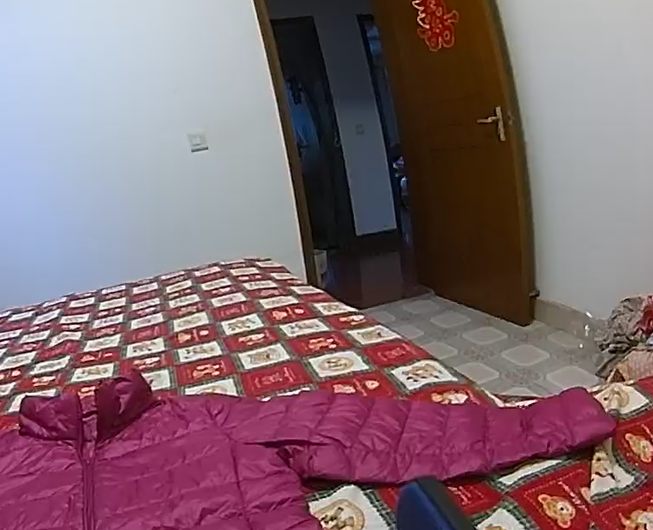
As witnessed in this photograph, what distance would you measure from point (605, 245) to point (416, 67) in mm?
1385

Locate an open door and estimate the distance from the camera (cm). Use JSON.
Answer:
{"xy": [456, 120], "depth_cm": 260.9}

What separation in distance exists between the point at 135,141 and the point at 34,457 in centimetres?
208.3

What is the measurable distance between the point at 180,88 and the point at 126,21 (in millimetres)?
439

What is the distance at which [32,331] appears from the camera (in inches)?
46.71

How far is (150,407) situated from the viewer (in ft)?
2.118

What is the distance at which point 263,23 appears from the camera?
8.269 feet

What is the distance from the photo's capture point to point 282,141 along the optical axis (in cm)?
266.0

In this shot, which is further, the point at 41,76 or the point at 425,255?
the point at 425,255

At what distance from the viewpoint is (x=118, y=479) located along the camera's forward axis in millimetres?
479

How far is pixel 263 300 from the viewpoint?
3.858 feet

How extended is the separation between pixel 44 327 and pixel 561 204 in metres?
2.070

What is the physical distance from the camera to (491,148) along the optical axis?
2.443 meters

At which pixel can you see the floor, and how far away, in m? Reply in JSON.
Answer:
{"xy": [490, 343], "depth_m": 2.331}

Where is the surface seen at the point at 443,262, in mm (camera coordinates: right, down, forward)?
(693, -25, 3078)

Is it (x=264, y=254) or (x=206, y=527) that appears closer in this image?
(x=206, y=527)

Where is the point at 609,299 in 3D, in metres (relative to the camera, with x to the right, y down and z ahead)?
(1.209, 0.096, 2.006)

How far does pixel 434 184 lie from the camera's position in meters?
2.971

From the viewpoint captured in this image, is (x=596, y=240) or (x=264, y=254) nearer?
(x=596, y=240)
